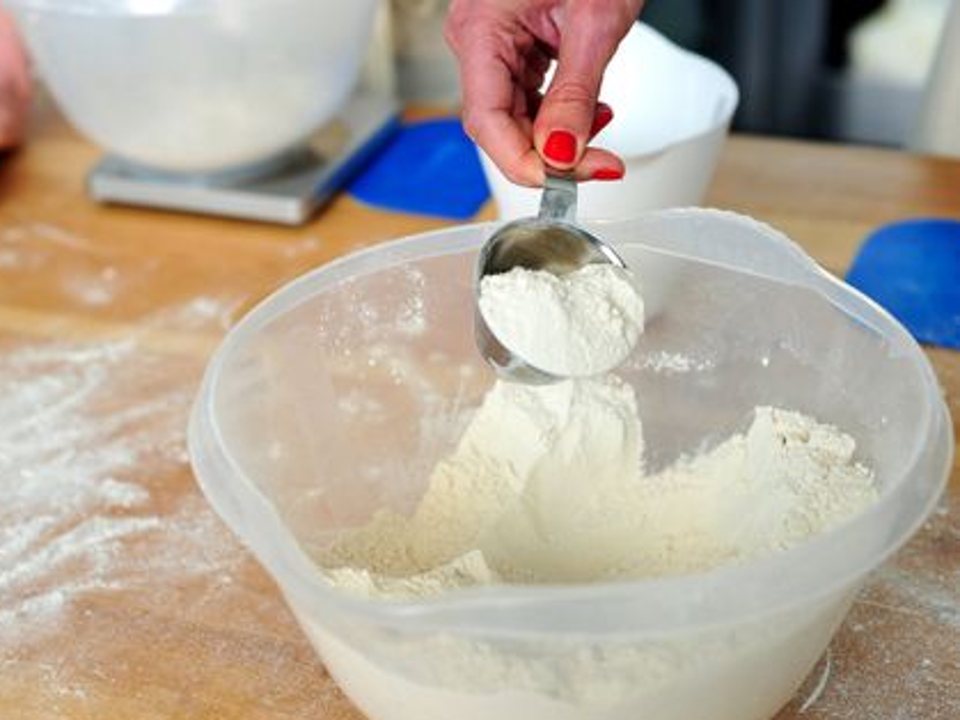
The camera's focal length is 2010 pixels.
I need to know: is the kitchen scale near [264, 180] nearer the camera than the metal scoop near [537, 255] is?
No.
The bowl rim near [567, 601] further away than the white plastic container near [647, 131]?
No.
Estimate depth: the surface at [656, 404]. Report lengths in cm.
94.5
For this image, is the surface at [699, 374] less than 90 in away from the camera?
Yes.
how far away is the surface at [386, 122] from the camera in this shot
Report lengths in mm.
1304
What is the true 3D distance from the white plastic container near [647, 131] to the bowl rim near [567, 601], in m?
0.441
